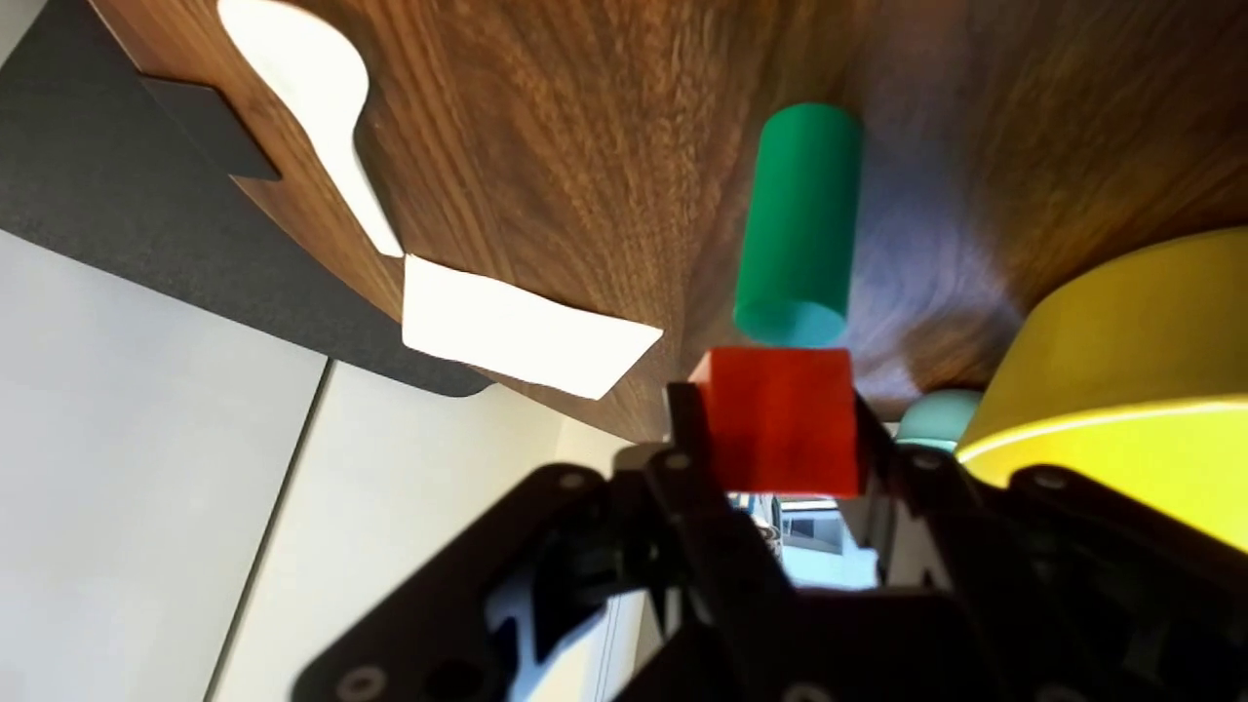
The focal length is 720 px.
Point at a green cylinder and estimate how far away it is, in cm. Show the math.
Position in the image: (802, 214)
Edges: (746, 220), (854, 231)
Span in the image = √((854 - 746)² + (231 - 220)²) = 109 px
Physical span ≈ 2.7 cm
Depth = focal length · physical span / span in the image = 720 · 2.7 / 109 = 17.8 cm
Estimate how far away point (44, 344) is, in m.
1.191
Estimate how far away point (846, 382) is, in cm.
14.4
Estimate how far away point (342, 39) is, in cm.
19.1
